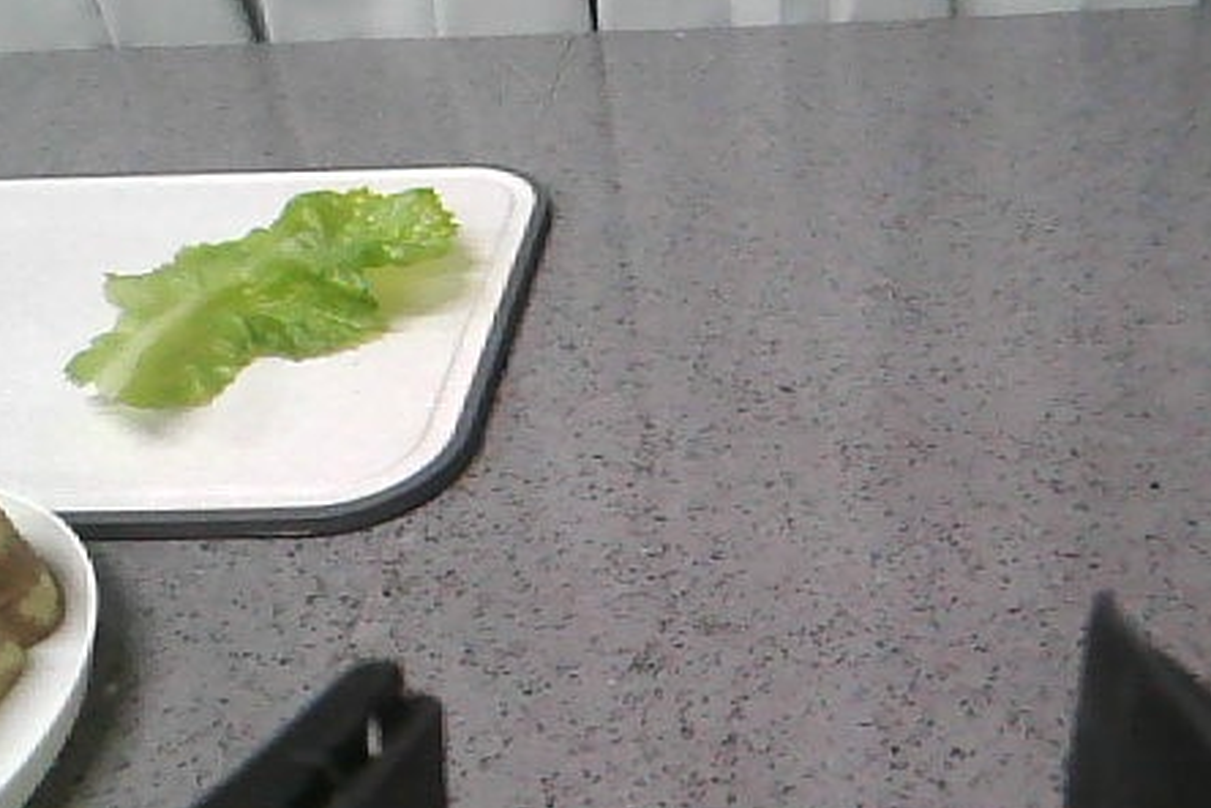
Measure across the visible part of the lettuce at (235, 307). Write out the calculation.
True size: about 14.8 cm
Endpoints: (68, 377), (451, 218)
Size in the image = sqrt((451 - 68)^2 + (377 - 218)^2) = 415 px
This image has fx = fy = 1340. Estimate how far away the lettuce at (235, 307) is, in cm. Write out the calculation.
Distance from the camera = focal length * true size / size in the image = 1340 * 14.8 / 415 = 47.8 cm
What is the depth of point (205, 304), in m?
0.491
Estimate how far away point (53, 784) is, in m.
0.344
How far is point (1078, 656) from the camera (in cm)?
35.9
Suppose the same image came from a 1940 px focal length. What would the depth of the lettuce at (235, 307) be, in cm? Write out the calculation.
Distance from the camera = focal length * true size / size in the image = 1940 * 14.8 / 415 = 69.2 cm
